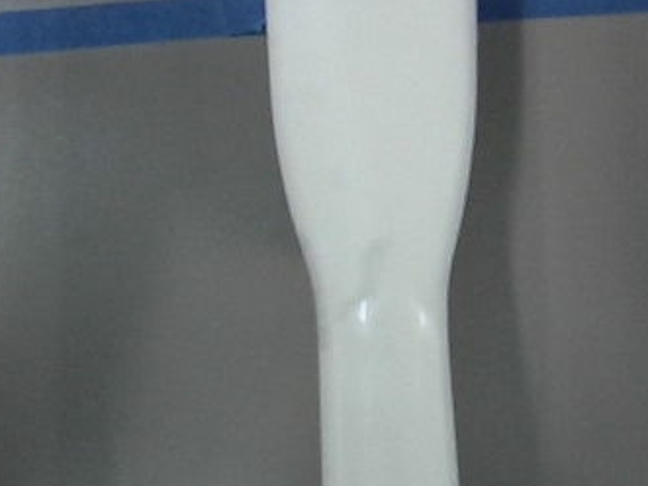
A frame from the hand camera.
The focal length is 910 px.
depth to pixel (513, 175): 8.8 in
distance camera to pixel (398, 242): 6.3 in
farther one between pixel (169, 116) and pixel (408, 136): pixel (169, 116)
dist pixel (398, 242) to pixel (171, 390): 3.4 in
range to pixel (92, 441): 8.7 in
